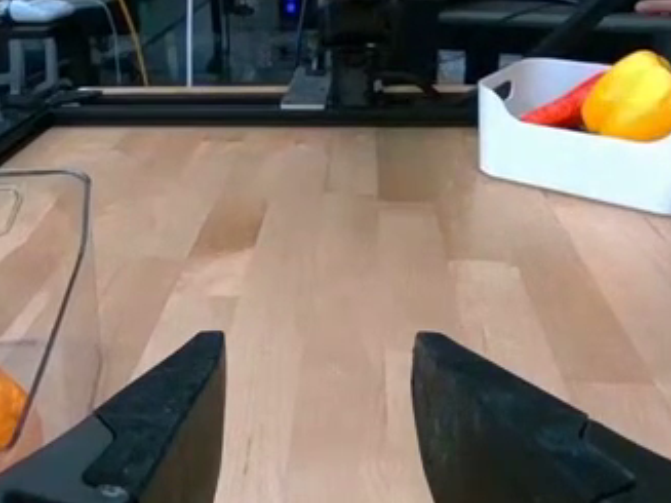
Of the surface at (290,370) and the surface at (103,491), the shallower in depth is the surface at (103,491).
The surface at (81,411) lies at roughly 34.4 centimetres from the camera.
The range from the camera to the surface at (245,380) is 37.1 centimetres.
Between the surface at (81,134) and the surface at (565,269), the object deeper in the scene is the surface at (81,134).
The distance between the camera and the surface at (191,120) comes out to 77.8 centimetres.
